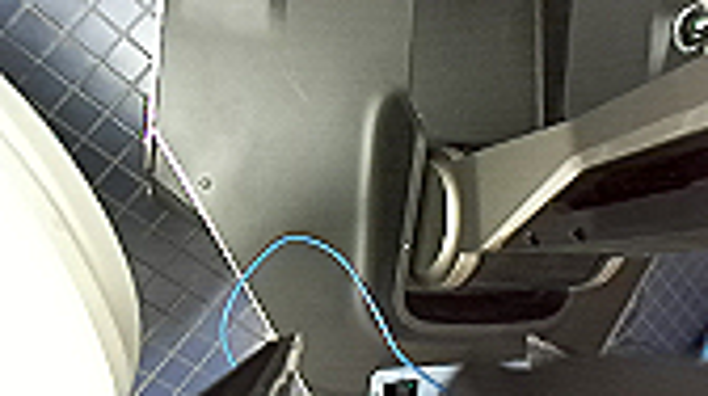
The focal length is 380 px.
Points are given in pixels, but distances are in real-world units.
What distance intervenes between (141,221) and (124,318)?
418 mm

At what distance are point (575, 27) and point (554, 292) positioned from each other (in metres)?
0.297

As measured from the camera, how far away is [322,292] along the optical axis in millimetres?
360

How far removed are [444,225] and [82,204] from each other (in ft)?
0.832

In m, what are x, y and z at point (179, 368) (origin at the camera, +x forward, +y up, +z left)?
(0.644, -0.276, 0.290)

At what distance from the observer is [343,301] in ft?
1.203

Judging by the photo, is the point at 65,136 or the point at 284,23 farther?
the point at 65,136

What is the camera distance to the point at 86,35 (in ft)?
1.775

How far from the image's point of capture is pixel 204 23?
32.4cm

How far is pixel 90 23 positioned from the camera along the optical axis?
1.771 feet

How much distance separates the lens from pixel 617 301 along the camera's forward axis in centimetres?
46.1

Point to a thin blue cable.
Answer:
[297, 238]

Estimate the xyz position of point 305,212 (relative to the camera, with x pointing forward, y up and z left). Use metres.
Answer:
(0.351, -0.005, 0.040)

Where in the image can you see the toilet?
(52, 263)

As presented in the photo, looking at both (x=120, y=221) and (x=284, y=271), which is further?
(x=120, y=221)

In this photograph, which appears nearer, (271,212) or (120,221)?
(271,212)

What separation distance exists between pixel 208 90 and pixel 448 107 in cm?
25.2

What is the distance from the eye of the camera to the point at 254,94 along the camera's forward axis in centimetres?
33.8

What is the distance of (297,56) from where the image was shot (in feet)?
1.130
